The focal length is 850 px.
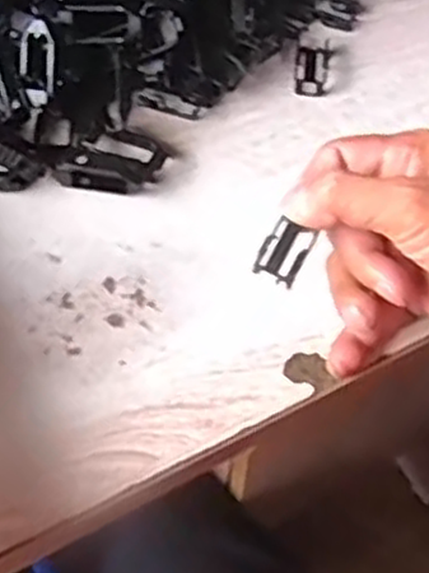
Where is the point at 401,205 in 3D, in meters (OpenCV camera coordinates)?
(0.078, -0.035, 0.365)

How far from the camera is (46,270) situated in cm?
44.3

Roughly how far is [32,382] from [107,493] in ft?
0.21

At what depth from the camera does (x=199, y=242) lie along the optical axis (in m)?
0.45

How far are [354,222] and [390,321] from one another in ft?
0.23

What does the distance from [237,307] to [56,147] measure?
14.2cm

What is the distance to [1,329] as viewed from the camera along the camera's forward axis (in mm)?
425

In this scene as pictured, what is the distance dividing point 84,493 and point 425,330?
0.573ft

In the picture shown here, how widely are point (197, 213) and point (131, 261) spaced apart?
1.82 inches

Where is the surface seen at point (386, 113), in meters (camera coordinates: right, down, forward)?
(0.100, -0.101, 0.501)

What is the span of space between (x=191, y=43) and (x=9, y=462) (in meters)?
0.24

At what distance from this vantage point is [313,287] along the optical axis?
0.44 meters

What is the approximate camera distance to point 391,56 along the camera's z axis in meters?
0.52

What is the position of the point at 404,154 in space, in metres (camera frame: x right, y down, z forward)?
(0.086, -0.061, 0.395)

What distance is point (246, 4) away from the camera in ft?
1.65

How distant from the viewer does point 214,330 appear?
0.43 meters

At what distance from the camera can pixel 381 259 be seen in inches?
15.82

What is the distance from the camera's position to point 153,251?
0.45m
